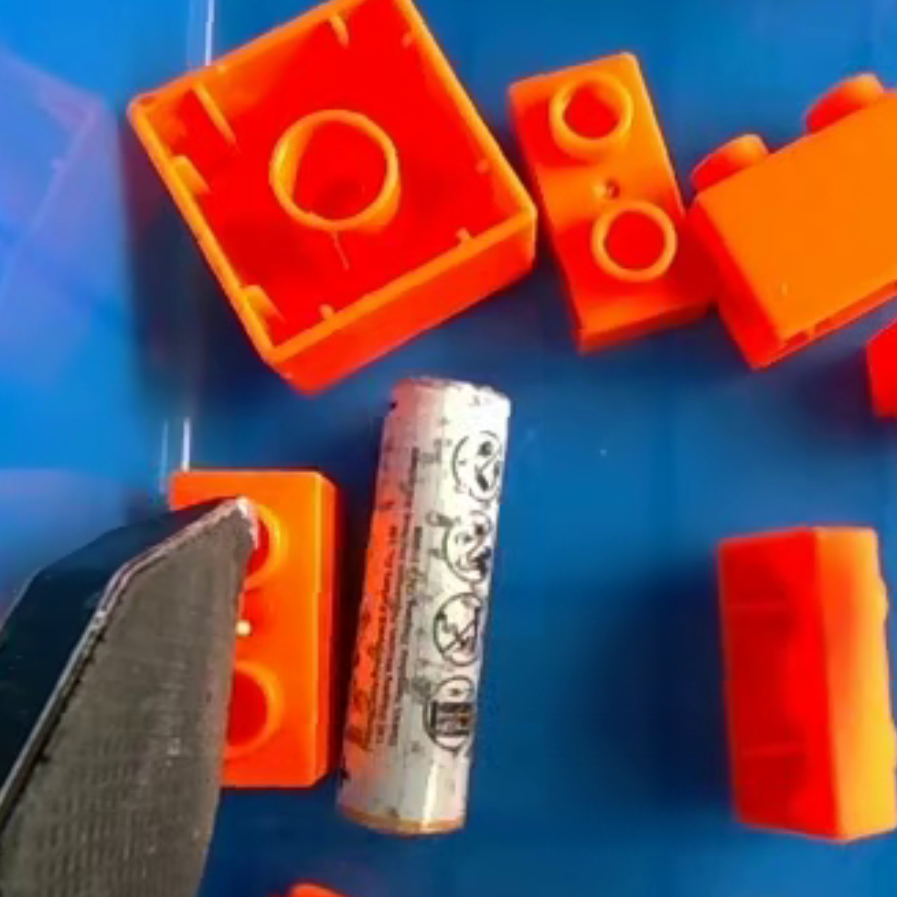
(1) Before I go further, how long is the batteries @ (423,602)?
[a] 2.9 cm
[b] 4.6 cm
[c] 1.8 cm
[d] 7.4 cm
Solution: [b] 4.6 cm
(2) The batteries @ (423,602): how wide?
Solution: 1.3 cm
(3) Say the depth of the orange brick @ (259,624).
[a] 4.5 cm
[b] 7.0 cm
[c] 10.8 cm
Solution: [c] 10.8 cm
